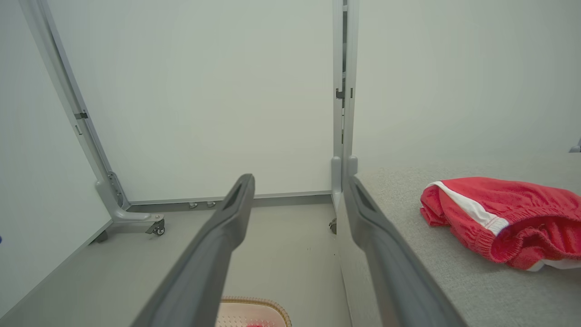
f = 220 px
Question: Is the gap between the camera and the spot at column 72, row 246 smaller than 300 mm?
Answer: Nope

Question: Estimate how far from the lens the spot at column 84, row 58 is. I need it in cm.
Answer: Approximately 76.0 cm

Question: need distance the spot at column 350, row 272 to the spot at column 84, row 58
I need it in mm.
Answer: Approximately 1093 mm

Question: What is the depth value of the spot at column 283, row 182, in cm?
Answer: Approximately 95.2 cm

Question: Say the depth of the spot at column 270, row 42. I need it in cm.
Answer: Approximately 74.0 cm

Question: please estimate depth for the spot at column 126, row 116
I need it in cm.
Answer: Approximately 84.6 cm

